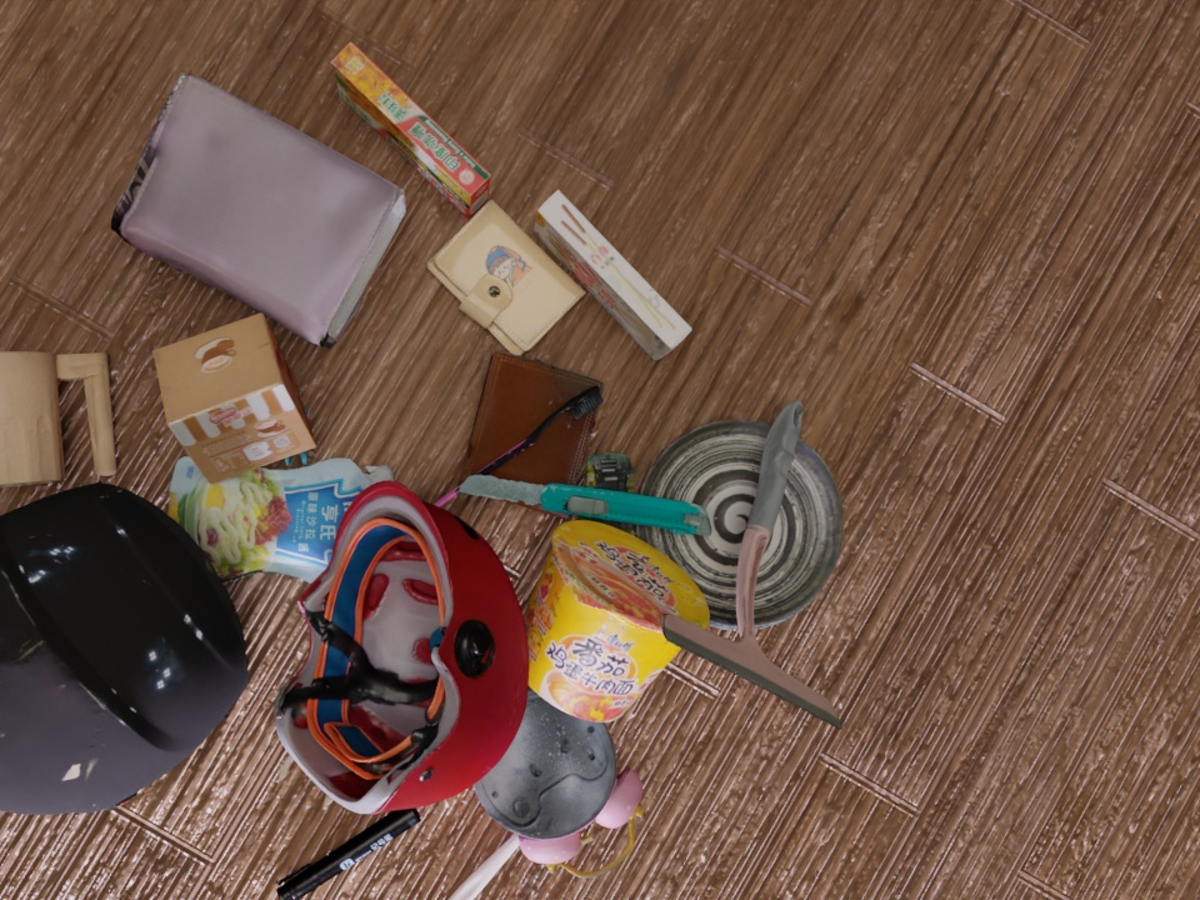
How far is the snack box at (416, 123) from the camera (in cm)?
95.0
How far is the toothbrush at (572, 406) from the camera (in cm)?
94.5
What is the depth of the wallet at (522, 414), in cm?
96.9
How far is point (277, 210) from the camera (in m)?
0.882
